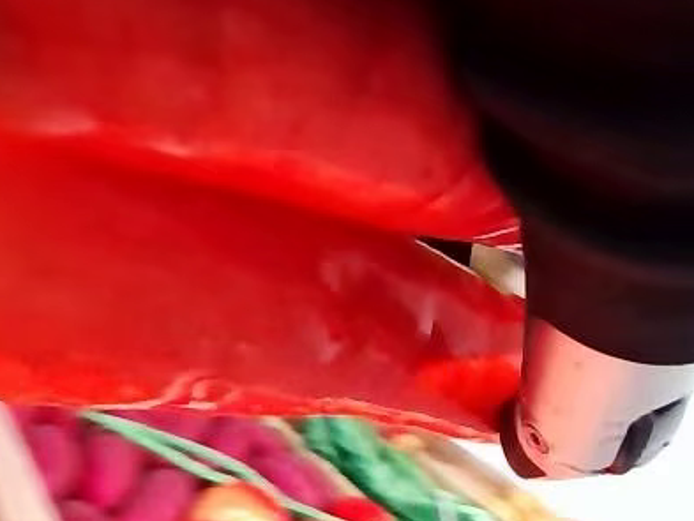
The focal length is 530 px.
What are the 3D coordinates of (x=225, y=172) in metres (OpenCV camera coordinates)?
(-0.018, -0.013, 0.081)

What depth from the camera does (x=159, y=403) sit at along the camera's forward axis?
10.3 cm

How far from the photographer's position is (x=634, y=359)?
9.4cm

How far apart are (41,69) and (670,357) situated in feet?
0.337

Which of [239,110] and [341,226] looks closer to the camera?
[239,110]

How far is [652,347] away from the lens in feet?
0.296

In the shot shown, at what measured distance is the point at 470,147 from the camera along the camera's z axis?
81 mm

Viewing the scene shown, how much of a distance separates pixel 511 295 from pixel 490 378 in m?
0.022

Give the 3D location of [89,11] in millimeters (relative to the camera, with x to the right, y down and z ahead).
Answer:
(-29, -28, 63)

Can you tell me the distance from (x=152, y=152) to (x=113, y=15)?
0.017 m

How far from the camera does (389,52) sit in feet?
0.239

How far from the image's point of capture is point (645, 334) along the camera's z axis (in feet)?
0.289

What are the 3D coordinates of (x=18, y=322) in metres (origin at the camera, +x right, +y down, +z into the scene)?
(-0.050, 0.009, 0.080)

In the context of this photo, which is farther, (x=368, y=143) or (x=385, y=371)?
(x=385, y=371)

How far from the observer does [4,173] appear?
64 millimetres

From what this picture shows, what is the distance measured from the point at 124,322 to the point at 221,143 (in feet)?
0.121

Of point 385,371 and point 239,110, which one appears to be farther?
point 385,371

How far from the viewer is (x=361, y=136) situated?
8.2 cm

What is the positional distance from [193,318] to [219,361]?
0.012 meters

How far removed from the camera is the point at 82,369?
0.295ft
